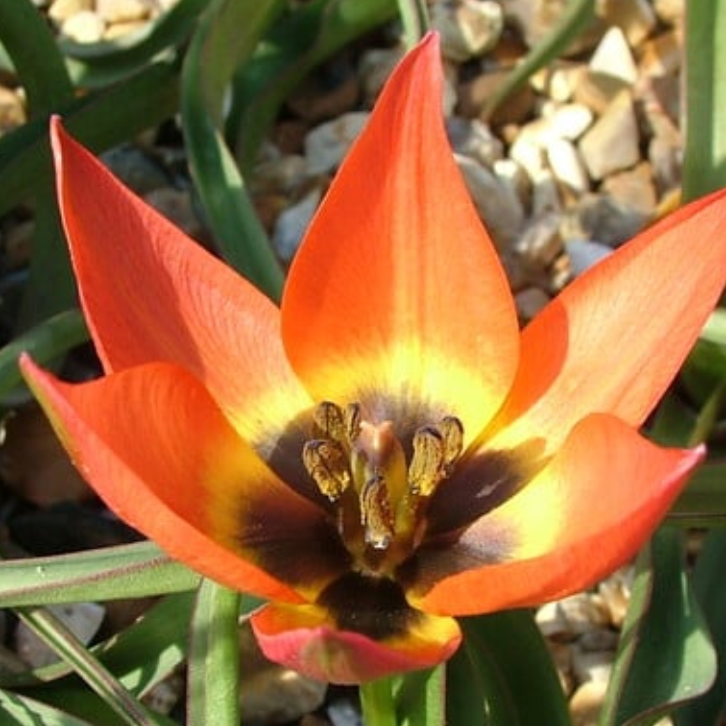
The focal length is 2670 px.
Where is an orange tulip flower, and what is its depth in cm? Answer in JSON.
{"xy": [383, 396], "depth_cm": 30.7}
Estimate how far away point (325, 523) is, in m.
0.302
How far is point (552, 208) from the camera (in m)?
0.447
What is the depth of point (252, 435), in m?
0.305
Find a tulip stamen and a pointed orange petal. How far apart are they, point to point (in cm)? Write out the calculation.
Tulip stamen: at (379, 481), depth ~ 29.6 cm
Pointed orange petal: at (402, 271), depth ~ 29.9 cm
Difference in the image plane ~ 2.3 cm
Depth difference = 29.9 - 29.6 = 0.3 cm
Straight-line distance = sqrt(difference in the image plane**2 + depth difference**2) = sqrt(2.3**2 + 0.3**2) = 2.3 cm
